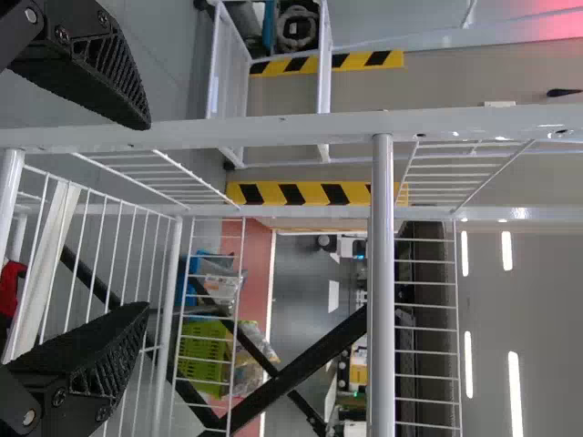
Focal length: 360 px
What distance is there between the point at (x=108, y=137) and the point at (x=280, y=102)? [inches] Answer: 59.3 inches
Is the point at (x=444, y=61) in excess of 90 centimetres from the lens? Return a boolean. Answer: true
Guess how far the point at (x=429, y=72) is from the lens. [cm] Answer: 155.2 centimetres
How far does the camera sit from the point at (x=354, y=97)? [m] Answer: 1.598 metres
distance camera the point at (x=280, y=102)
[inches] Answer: 66.0 inches
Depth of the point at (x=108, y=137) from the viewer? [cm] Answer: 24.9 centimetres
